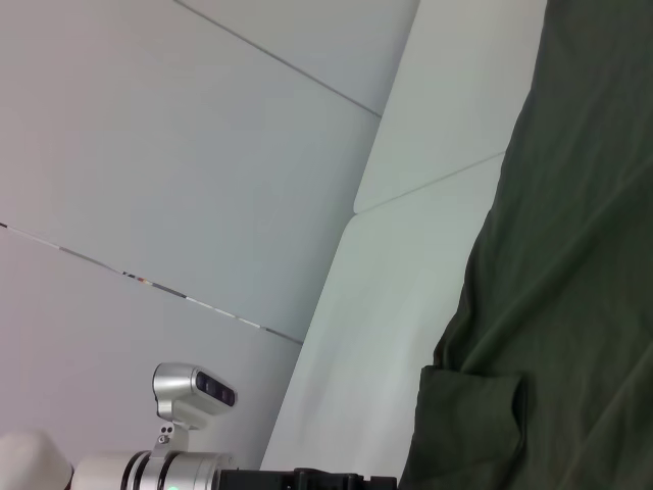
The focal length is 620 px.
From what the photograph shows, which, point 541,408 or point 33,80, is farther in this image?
point 33,80

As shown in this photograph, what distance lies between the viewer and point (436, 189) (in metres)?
0.716

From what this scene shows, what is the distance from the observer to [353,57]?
1.028 meters

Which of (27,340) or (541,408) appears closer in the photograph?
(541,408)

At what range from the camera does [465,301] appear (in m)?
0.543

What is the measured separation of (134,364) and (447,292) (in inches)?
19.49

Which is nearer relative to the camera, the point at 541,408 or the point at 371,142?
the point at 541,408

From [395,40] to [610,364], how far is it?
803 millimetres

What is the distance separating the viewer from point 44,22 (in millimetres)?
852

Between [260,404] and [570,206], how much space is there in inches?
24.07

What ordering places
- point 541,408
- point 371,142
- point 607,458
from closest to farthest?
point 607,458
point 541,408
point 371,142

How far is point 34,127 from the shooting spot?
84.4cm

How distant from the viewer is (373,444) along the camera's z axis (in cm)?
60.6

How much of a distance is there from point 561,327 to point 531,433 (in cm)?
7.6

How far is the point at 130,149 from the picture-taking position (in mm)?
891

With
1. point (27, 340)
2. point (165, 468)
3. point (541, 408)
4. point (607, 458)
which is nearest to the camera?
point (607, 458)

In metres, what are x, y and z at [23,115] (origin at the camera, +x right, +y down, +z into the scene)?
(-0.414, -0.178, 0.839)

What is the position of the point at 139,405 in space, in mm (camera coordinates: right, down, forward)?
(-272, 222, 876)

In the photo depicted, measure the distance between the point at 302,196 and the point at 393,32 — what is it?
1.091ft

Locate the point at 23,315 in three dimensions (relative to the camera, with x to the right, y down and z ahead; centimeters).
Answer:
(-40.6, 9.0, 82.1)

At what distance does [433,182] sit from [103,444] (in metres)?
0.563

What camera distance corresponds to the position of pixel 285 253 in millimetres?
972

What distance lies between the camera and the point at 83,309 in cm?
85.7
